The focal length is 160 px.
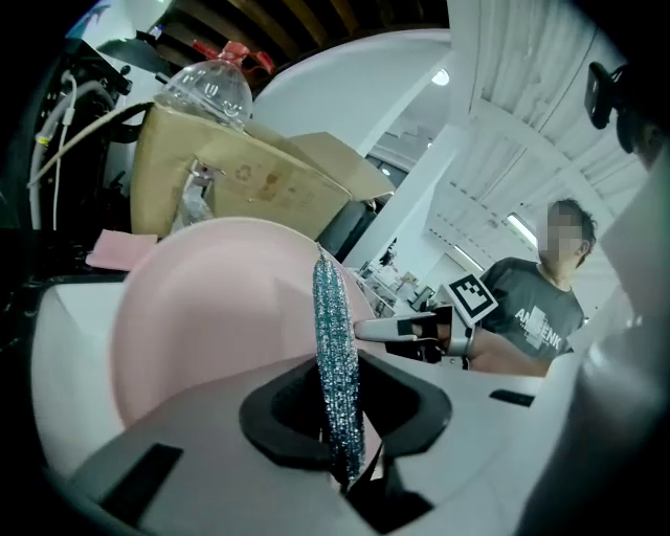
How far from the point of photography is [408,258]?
15.782 ft

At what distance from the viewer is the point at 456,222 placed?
3.29 metres

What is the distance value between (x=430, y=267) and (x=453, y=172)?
315.2cm

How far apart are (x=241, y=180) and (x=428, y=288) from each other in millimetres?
5474

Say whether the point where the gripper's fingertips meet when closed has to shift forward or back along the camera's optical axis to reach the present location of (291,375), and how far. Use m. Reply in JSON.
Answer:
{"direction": "back", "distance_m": 0.043}

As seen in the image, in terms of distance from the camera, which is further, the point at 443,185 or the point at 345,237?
the point at 443,185

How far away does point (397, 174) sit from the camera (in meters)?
4.28

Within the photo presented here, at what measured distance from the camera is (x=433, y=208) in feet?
11.73

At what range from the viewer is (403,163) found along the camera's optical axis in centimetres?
385.8

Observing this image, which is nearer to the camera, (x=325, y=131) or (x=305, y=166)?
(x=305, y=166)

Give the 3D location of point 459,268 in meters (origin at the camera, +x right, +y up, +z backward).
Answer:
(3.866, 0.062, -4.294)

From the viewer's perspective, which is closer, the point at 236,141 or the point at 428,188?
the point at 236,141

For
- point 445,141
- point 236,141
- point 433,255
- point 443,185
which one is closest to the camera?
point 236,141

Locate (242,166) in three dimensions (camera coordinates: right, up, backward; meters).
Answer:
(-0.176, 0.192, -0.236)

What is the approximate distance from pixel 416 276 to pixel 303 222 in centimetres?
506.2

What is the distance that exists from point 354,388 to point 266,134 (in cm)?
92.3

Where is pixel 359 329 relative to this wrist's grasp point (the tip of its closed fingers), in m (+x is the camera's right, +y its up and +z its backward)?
(0.022, -0.025, -0.092)

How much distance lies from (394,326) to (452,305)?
7.6cm

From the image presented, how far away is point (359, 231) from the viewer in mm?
1585

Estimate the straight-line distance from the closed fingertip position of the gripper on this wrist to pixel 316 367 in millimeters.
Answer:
36

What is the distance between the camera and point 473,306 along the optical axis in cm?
15.8

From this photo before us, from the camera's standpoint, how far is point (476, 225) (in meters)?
2.73

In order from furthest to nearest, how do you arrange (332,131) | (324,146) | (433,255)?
(433,255) > (332,131) > (324,146)

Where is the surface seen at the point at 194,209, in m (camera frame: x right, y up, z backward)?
(-0.188, 0.080, -0.158)

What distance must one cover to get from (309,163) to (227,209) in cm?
47.1

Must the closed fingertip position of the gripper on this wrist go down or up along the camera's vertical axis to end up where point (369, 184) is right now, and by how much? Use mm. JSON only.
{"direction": "up", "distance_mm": 402}

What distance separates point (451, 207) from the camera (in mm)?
2966
